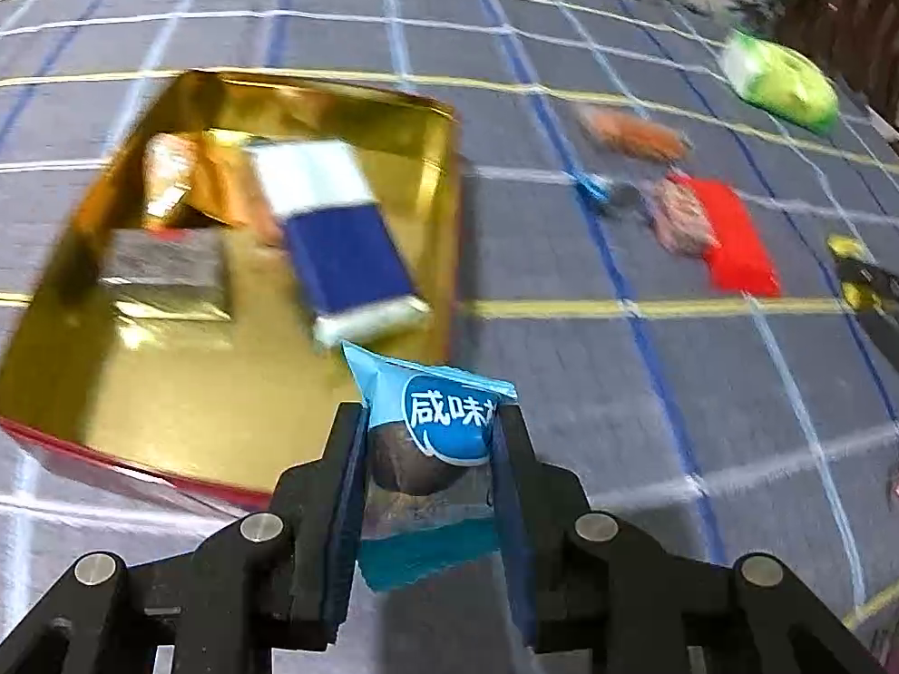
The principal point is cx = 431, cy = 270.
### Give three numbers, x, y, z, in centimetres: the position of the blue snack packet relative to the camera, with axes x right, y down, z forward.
(0.1, 3.0, 10.8)

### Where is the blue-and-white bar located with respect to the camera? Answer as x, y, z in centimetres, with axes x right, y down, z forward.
(-4.7, -2.2, 26.6)

